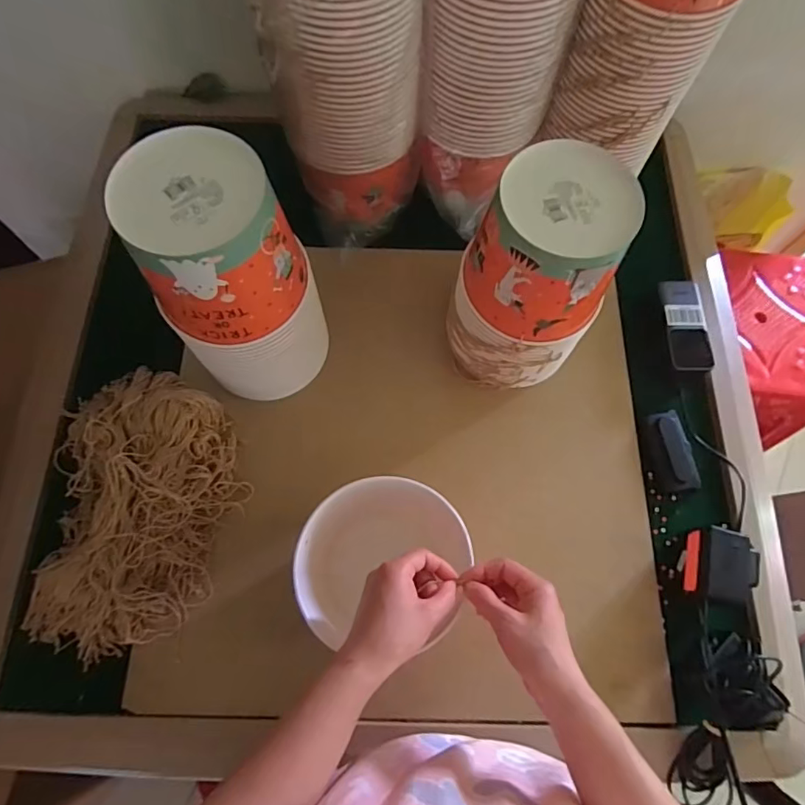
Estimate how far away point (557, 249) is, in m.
0.497
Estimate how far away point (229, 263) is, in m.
0.472
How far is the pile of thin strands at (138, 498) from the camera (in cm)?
59.2
